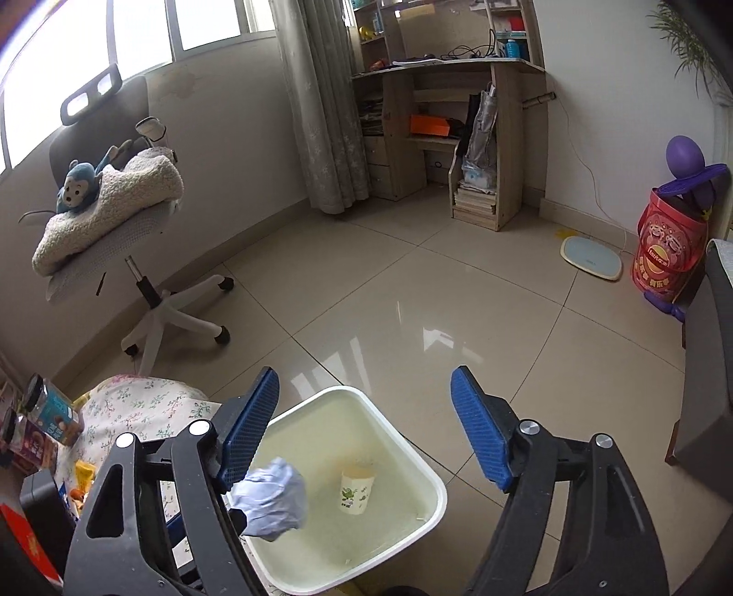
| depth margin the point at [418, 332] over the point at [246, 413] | 68 cm |
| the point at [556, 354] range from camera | 60 cm |
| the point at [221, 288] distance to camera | 107 cm |
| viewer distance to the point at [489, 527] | 36 cm |
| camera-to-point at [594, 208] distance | 86 cm |
